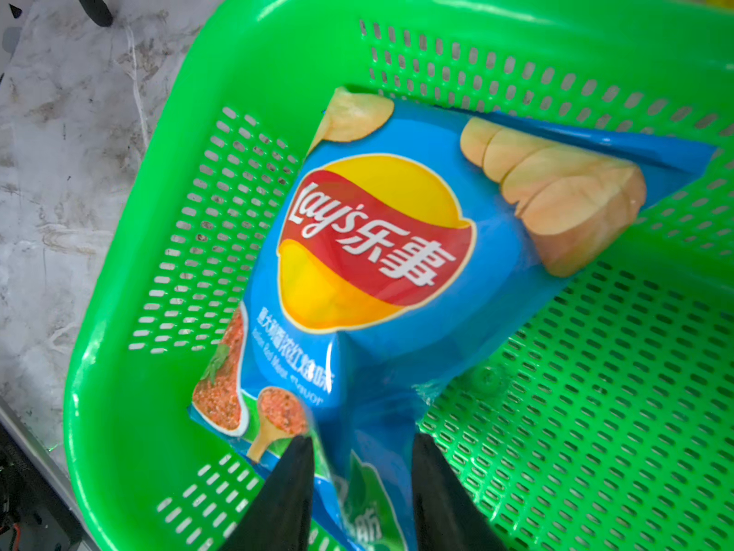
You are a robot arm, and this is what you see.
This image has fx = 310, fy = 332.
[request] Can you tell if the spot at (650, 468) is closer to the camera than the spot at (246, 318)? (yes/no)
[reply] no
[request] At what distance from the camera does the spot at (425, 248) appear? Round it.
[reply] 11 cm
[request] Which is nearest the camera out of the spot at (454, 333) and the spot at (423, 82)?
[reply] the spot at (454, 333)
[request] Tell me the distance from the viewpoint to the spot at (328, 392). Round it.
[reply] 10 cm
[request] The spot at (58, 516): more than 15 cm from the lens or not? (yes/no)
[reply] yes
